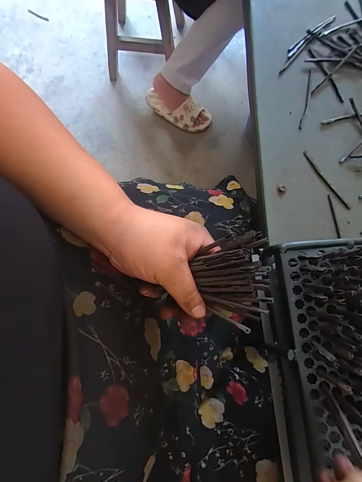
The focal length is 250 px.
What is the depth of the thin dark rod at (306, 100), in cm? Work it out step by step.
Edges: (311, 70), (300, 130)
Real span: about 8.8 cm
Apparent span = sqrt((311 - 300)^2 + (130 - 70)^2) = 61 px
Distance from the camera = focal length * real span / apparent span = 250 * 8.8 / 61 = 36.1 cm
